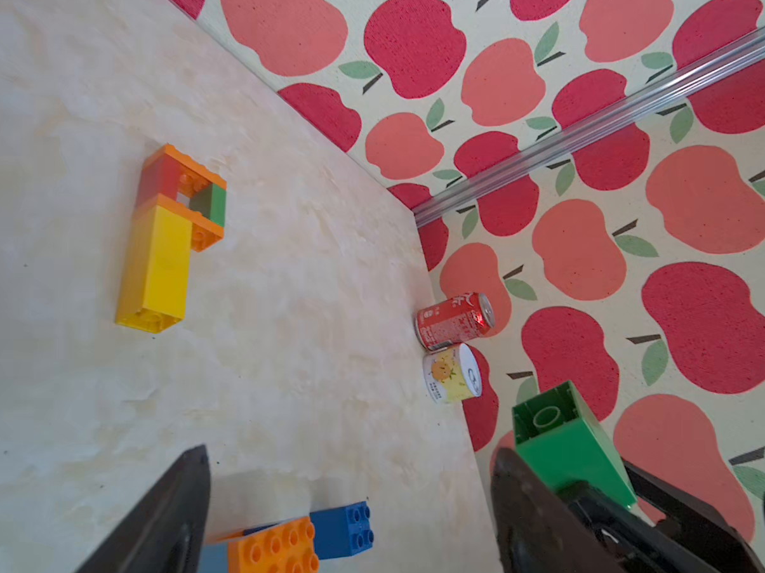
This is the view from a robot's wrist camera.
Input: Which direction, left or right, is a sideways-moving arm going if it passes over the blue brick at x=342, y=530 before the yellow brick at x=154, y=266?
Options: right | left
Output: left
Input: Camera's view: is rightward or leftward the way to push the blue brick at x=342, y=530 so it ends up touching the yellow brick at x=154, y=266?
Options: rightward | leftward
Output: leftward
